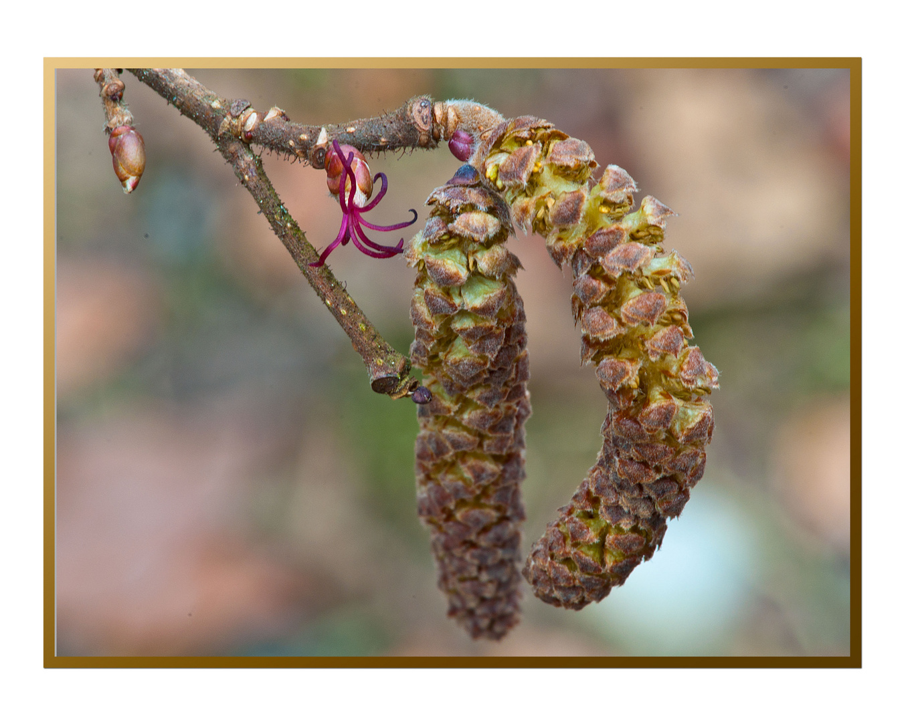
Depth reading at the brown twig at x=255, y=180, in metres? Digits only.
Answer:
0.096
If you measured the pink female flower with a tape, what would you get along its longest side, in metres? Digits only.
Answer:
0.010
